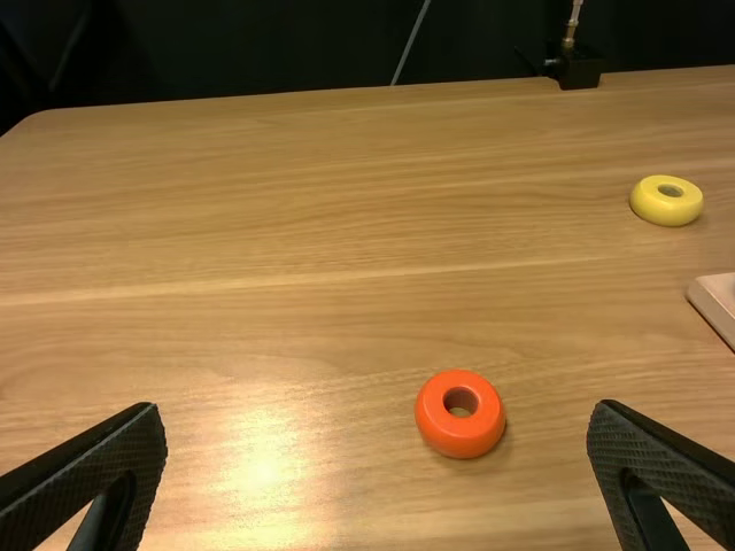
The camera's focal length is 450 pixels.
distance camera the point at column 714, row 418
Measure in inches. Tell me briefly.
Its depth is about 8.8 inches.

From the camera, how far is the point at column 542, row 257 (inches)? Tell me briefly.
12.5 inches from the camera.

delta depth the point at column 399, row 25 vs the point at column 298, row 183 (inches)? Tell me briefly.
Something like 7.8 inches.

